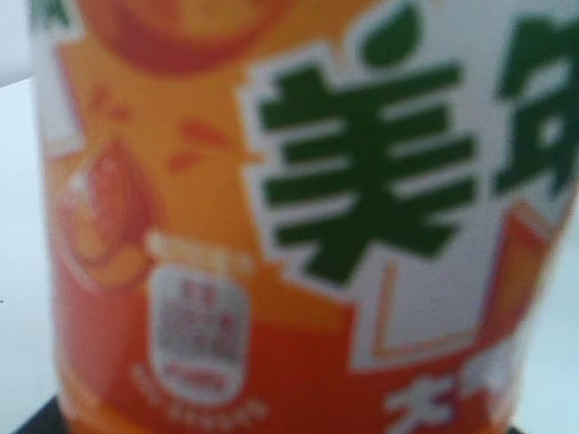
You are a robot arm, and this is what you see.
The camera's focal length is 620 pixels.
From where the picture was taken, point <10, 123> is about 52.4 centimeters away.
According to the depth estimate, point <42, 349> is 27.6 centimeters from the camera.
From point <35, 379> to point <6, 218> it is 15.4 centimeters.
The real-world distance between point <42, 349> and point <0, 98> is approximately 38.7 centimeters.
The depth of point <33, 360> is 26.9 centimeters.
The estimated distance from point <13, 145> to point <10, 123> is 5.2 centimeters.
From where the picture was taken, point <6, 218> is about 37.9 centimeters away.
